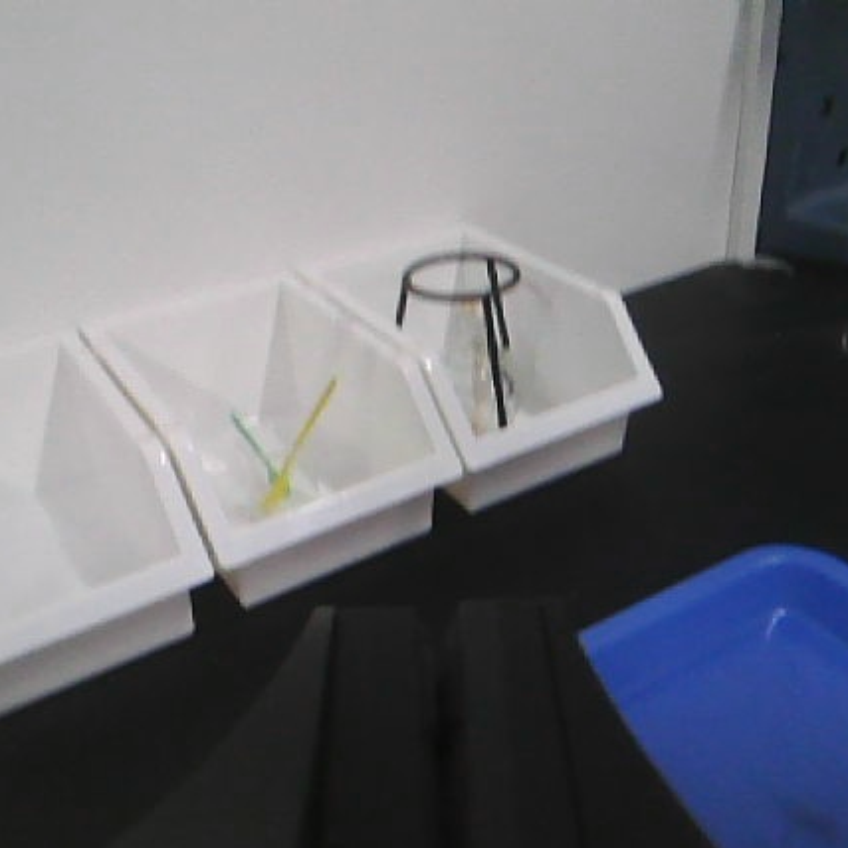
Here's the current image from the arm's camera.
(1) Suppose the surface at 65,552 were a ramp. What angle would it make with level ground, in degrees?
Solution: 2°
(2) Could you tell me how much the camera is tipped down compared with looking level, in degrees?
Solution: 31°
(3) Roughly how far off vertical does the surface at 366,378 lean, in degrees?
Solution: 9°
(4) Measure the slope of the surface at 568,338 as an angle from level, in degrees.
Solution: 86°
